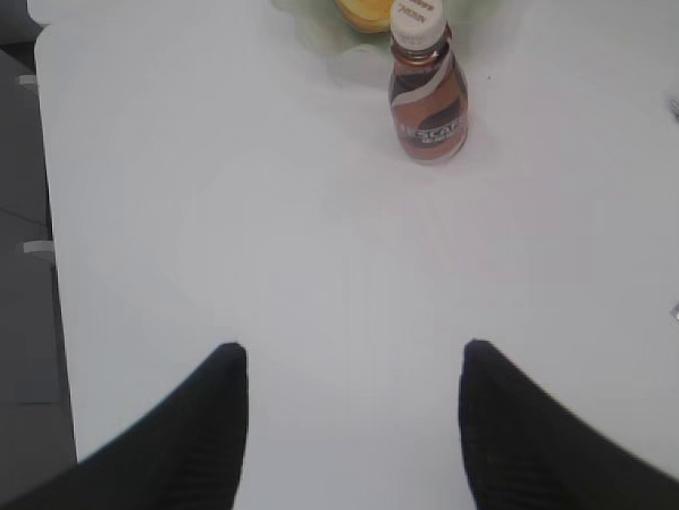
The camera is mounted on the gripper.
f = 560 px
(1) What's the 3D distance the surface at 350,89 to the surface at 359,250? In inches, please.
Solution: 5.9
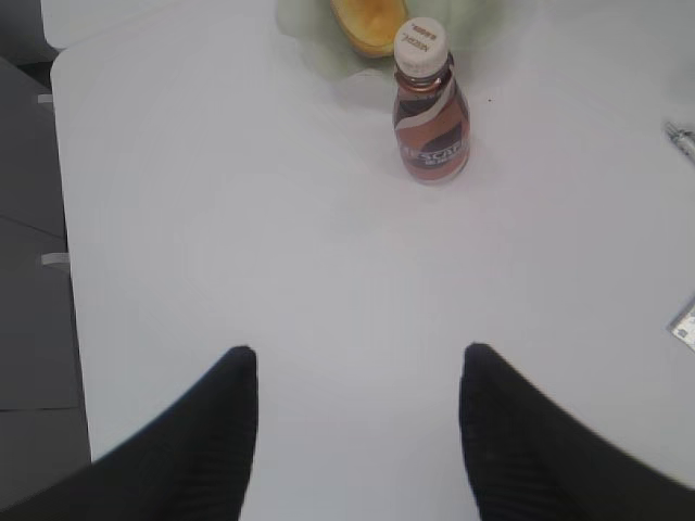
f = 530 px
(2) What's the 3D distance the surface at 189,254 to the surface at 278,456? In inches, please.
Solution: 7.8
